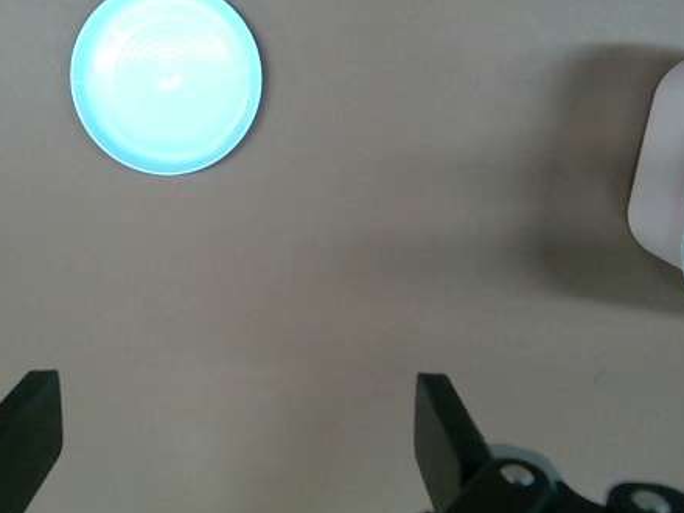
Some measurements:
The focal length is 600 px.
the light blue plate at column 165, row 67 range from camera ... 58.6 centimetres
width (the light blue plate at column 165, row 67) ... 18.5 centimetres
